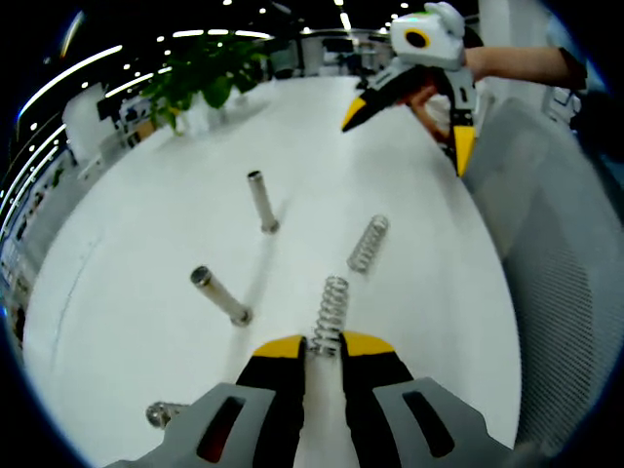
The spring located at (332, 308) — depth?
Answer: Depth: 126 mm.
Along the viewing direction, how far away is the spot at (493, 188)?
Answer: Roughly 181 mm.
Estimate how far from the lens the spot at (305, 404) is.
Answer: Looks like 92 mm.
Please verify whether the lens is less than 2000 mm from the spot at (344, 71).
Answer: no
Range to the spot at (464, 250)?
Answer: 154 mm or so.
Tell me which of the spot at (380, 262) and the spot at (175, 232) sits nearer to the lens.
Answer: The spot at (380, 262) sits closer.
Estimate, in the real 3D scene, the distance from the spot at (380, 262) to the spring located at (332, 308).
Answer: Close to 55 mm.
